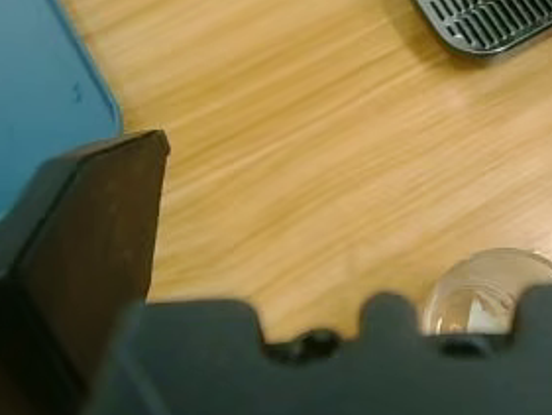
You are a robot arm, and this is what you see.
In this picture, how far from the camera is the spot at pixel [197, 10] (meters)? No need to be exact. Estimated at 0.38 meters.
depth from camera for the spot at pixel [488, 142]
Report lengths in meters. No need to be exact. The depth is 0.33 meters.
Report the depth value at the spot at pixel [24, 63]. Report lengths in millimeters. Roughly 378 millimeters from the viewpoint.
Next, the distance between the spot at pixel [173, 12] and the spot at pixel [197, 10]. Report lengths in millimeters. I'd say 15 millimeters.
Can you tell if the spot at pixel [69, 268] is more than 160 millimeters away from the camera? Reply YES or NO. NO
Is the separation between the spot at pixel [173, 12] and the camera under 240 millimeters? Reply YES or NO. NO
